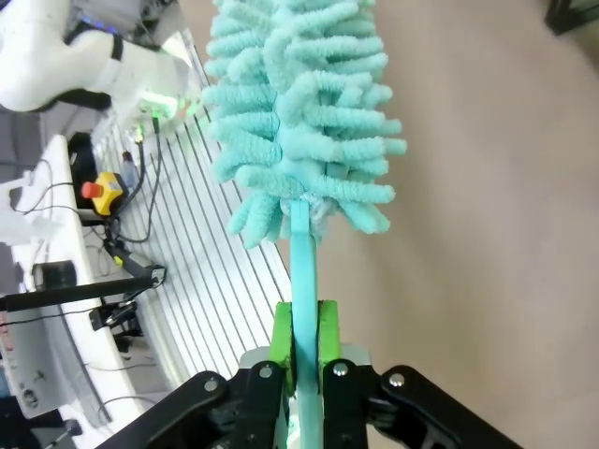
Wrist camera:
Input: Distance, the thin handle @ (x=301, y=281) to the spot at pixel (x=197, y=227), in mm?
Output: Roughly 572 mm.
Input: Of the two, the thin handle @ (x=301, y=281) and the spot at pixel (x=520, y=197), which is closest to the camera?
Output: The thin handle @ (x=301, y=281).
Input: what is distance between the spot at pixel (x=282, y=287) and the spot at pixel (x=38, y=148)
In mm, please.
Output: Roughly 3325 mm.
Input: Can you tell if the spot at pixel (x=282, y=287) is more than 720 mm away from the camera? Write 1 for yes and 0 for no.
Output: 0
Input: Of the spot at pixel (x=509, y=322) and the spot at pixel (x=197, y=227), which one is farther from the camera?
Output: The spot at pixel (x=197, y=227).
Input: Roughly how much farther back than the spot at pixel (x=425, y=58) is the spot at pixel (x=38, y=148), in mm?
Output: Roughly 2220 mm.
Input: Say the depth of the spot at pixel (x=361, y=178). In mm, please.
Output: Roughly 113 mm.
